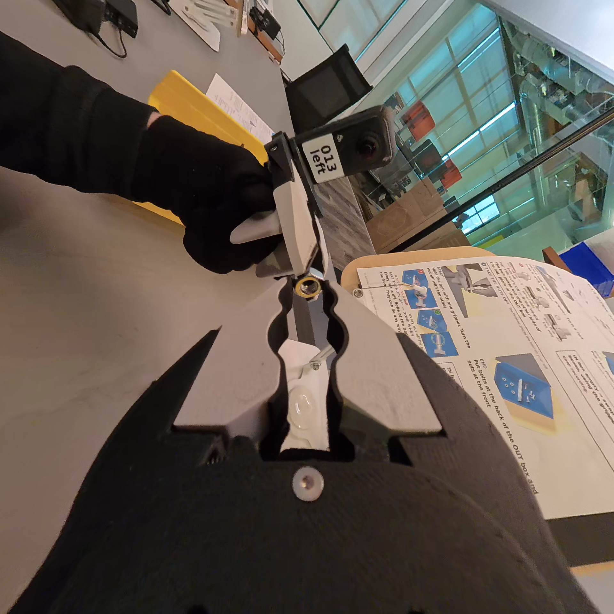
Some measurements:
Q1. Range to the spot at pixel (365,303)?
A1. approximately 12.3 inches

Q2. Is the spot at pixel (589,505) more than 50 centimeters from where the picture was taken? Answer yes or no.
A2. no

